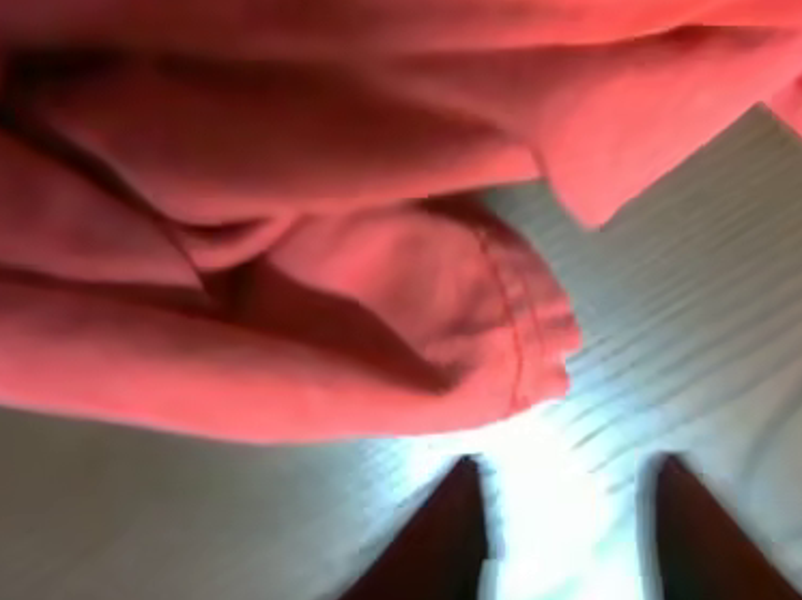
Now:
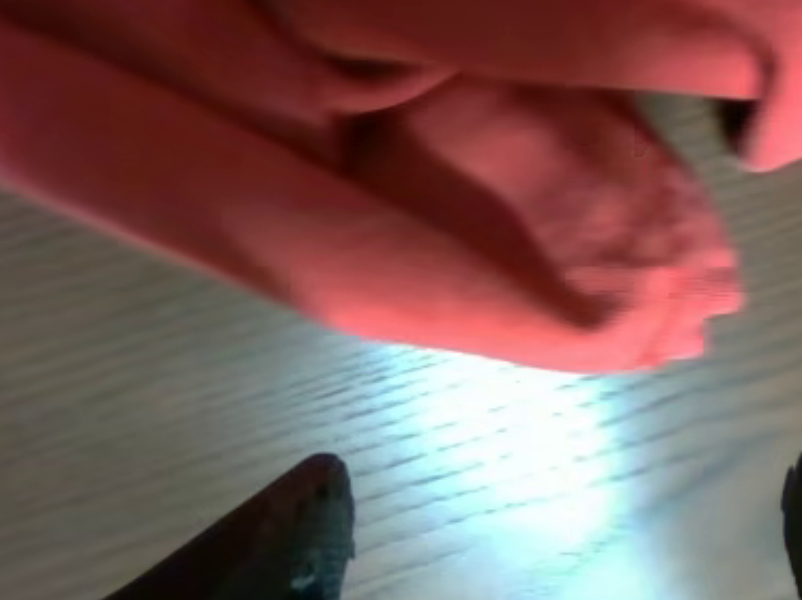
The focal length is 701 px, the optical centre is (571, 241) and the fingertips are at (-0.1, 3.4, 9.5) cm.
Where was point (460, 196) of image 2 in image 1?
[324, 311]
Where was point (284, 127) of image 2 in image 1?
[167, 293]
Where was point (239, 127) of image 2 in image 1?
[128, 301]
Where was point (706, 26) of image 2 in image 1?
[483, 132]
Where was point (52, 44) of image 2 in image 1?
out of view
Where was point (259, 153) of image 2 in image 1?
[145, 319]
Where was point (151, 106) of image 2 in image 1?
[52, 302]
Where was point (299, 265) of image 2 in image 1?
[190, 398]
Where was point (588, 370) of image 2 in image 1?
[463, 427]
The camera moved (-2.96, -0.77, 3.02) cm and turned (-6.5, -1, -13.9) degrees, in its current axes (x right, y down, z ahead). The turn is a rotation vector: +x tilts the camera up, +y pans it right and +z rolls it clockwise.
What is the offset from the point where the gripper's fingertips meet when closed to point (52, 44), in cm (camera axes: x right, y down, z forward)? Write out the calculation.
In image 1: out of view, so can't triangulate
Estimated depth ≈ 9.4 cm
Right of the camera = (x − centre x) × depth ÷ focal length = (52 − 571) × 9.4 ÷ 701 = -7.0 cm
Down from the camera = (y − centre y) × depth ÷ focal length = (44 − 241) × 9.4 ÷ 701 = -2.6 cm
Offset = (right, down, depth) − fingertips = (-7.0, -2.6, 9.4) − (-0.1, 3.4, 9.5) = (-6.9, -6.0, -0.1) cm
Would the fingertips close on that exact spot? no
